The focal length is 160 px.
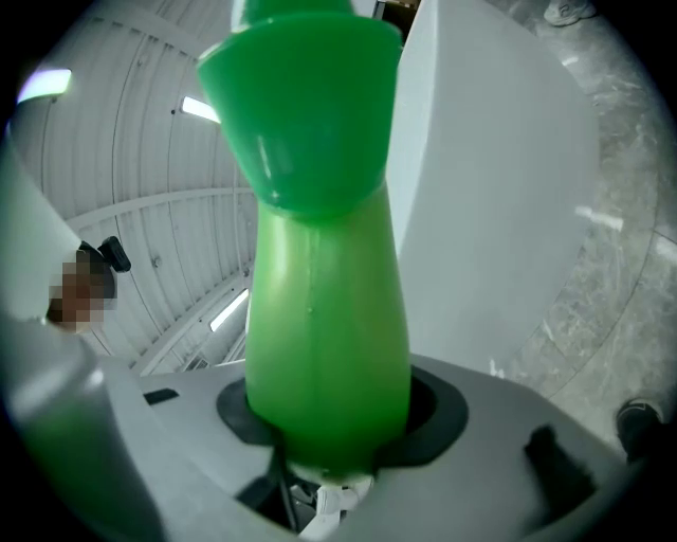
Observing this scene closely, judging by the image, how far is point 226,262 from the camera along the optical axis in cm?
278.4

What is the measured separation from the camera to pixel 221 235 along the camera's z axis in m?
2.503

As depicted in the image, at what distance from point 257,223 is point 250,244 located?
1.770ft

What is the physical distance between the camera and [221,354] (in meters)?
2.760

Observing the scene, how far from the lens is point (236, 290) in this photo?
3.231 m

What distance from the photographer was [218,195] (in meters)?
2.178

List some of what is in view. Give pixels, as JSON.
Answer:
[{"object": "bottle", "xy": [323, 318]}]

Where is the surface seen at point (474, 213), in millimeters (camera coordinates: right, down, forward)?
(205, -89, 197)

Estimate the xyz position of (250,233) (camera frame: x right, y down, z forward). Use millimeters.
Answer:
(-2143, -882, 3431)

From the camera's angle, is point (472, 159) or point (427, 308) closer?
point (472, 159)

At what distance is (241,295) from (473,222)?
11.584 feet

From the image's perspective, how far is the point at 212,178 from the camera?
75.75 inches

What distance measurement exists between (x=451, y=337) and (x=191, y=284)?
308.3 cm

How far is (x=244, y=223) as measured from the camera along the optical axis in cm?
314.6

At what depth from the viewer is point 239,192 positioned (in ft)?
8.271

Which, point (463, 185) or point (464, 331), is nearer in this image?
point (463, 185)

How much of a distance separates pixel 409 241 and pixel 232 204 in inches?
135.90

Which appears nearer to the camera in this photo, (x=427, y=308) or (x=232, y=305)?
(x=427, y=308)
